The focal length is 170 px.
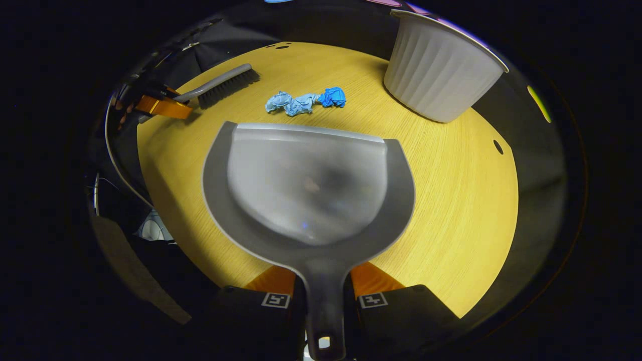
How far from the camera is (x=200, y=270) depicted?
14.0cm

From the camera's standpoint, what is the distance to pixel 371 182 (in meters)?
0.180

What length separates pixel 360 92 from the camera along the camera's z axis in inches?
10.19

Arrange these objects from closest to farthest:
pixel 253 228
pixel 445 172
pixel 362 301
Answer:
pixel 362 301, pixel 253 228, pixel 445 172

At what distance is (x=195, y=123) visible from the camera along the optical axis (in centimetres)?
22.3

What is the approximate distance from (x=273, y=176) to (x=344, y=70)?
34.3 cm

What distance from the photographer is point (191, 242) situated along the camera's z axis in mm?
153

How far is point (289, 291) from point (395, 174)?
170 mm

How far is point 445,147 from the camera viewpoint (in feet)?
0.734

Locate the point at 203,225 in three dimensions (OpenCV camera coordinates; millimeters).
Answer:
(-157, 62, 163)

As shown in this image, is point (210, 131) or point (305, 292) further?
point (210, 131)

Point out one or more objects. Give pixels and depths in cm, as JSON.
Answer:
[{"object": "broom", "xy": [220, 82], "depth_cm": 21.0}, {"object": "grey dustpan", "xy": [311, 185], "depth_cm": 17.1}, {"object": "blue crumpled paper", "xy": [306, 103], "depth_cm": 21.7}]

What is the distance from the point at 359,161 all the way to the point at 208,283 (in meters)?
0.275

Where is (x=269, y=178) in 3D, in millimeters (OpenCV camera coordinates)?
(-56, -8, 165)

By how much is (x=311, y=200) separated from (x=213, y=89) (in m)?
0.322

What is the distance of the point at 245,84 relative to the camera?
0.258m

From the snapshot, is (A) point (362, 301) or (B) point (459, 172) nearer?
(A) point (362, 301)

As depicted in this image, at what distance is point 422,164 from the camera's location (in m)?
0.207
